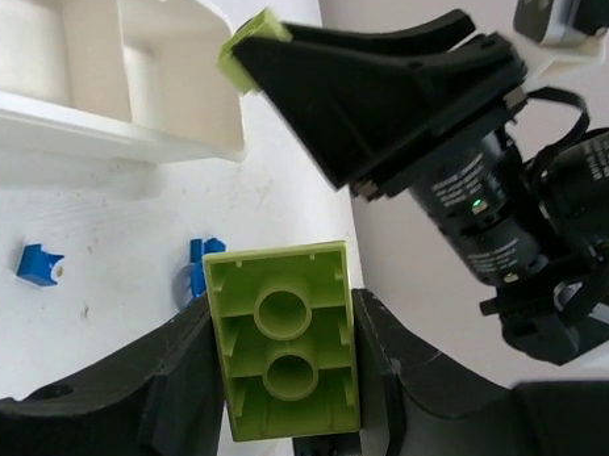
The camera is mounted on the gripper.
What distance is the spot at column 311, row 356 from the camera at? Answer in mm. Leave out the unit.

120

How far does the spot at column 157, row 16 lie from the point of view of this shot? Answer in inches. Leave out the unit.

12.2

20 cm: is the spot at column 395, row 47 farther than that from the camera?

Yes

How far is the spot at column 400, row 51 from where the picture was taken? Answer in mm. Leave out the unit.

269

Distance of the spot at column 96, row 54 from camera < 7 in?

No

